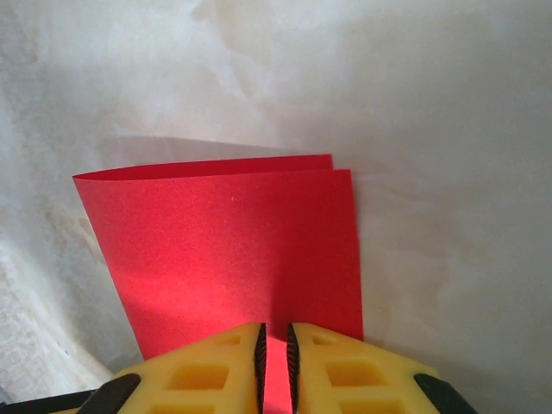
Estimate depth: pixel (101,23). Pixel (101,23) lies at roughly 10.2 cm from the camera.
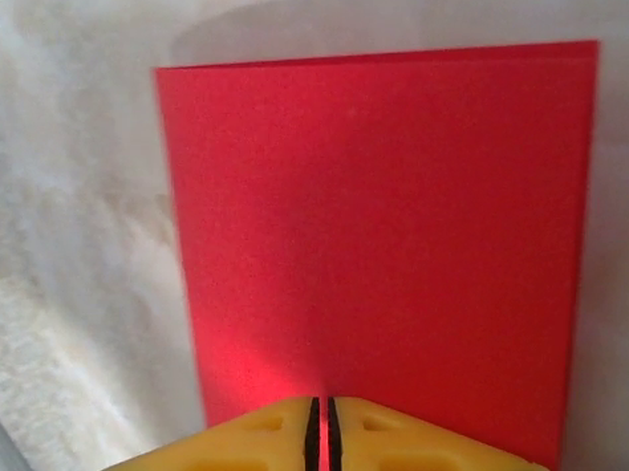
Estimate depth: pixel (100,323). Pixel (100,323) lies at roughly 21.3 cm from the camera.
